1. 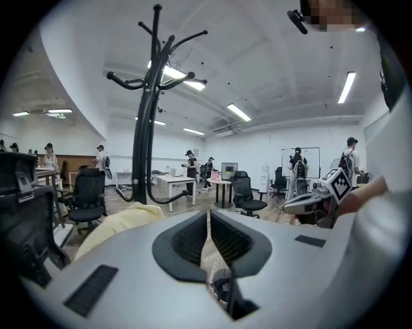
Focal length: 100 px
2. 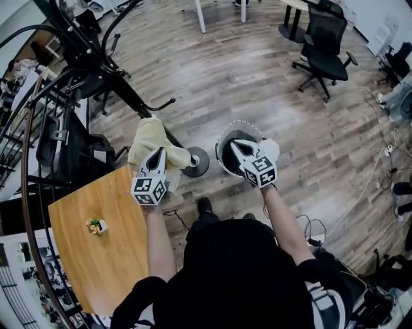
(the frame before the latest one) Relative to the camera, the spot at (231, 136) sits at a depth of 5.13 m.
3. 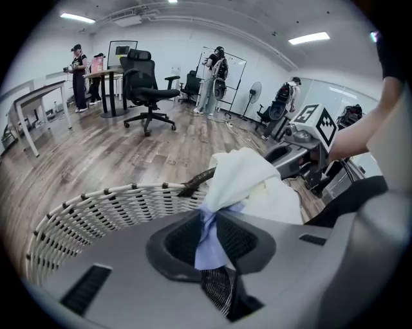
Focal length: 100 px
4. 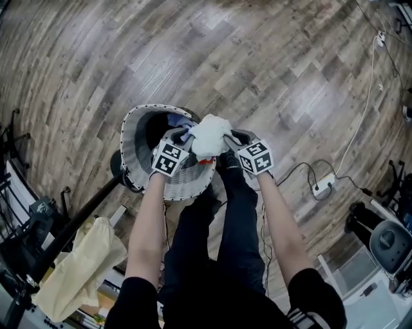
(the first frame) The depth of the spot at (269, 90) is 2.41 m.
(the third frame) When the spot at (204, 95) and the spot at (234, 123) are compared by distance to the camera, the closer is the spot at (204, 95).
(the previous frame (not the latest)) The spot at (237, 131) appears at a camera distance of 1.82 m.
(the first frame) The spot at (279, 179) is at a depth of 3.08 m.
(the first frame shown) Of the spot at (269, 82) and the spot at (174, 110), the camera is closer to the spot at (269, 82).
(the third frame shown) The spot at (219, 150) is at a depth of 1.07 m.
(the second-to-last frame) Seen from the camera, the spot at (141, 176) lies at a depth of 0.57 m.
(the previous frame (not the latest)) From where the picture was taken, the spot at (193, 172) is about 0.72 m away.
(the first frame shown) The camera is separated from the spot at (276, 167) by 3.39 m.
